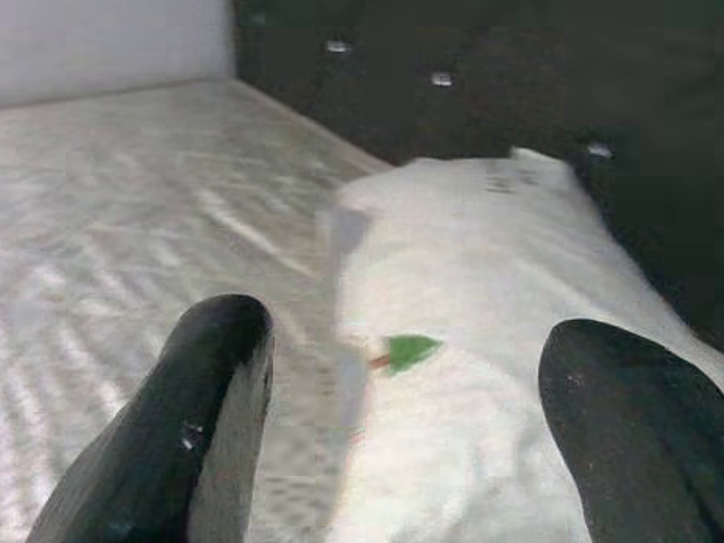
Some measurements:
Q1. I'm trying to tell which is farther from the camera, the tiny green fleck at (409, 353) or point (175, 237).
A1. point (175, 237)

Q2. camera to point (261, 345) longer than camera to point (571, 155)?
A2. no

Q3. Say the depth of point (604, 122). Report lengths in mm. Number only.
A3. 783

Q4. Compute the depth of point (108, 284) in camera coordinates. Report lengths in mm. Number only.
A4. 783

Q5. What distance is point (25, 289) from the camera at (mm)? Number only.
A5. 766

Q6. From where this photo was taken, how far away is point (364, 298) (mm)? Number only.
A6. 580

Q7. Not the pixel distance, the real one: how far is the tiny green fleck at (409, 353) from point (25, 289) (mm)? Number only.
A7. 518

